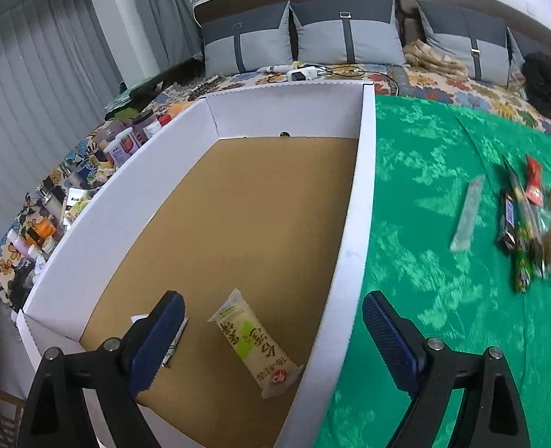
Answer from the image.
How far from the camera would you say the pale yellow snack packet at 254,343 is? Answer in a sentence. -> The camera is 19.6 centimeters from the pale yellow snack packet at 254,343.
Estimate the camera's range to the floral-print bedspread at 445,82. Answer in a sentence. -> The depth is 71.4 centimeters.
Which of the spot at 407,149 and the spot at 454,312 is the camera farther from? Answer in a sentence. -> I think the spot at 407,149.
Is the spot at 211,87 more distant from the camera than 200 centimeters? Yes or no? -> No
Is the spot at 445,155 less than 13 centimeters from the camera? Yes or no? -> No
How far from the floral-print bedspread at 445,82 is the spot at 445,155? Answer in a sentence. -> The distance is about 78.5 centimeters.
